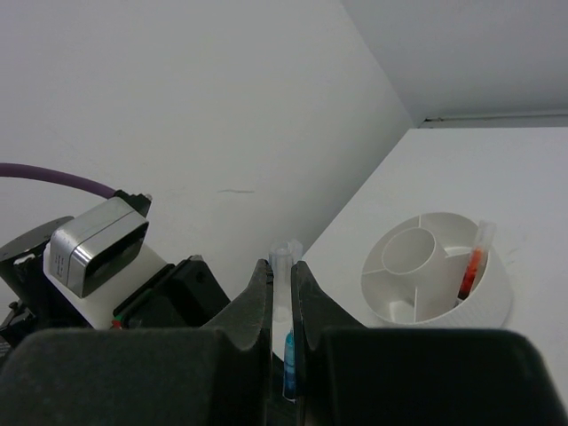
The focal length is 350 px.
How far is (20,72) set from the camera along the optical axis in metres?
0.529

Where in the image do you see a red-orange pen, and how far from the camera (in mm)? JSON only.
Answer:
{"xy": [471, 267], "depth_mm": 342}

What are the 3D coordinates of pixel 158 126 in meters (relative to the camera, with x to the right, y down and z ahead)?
(-0.234, -0.160, 0.627)

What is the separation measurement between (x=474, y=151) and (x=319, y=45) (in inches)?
14.84

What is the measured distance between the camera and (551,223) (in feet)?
1.349

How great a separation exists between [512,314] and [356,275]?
235 mm

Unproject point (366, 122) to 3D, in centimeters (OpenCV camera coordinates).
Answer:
(18.1, -21.5, 81.0)

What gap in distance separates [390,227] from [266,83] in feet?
1.218

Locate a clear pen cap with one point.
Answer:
(281,280)

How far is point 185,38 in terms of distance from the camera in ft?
2.016

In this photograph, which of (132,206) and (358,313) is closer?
(132,206)

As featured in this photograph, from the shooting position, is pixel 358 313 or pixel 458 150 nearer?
pixel 358 313

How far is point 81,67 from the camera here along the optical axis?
560mm

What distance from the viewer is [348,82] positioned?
2.524ft

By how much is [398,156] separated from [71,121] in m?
0.604

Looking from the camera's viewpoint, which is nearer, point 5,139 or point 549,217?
point 549,217

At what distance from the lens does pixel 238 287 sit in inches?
29.94

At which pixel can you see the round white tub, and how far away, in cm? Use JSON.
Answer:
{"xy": [437, 297], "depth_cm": 36.6}

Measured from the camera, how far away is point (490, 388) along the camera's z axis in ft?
0.101

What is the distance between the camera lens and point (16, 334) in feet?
0.769
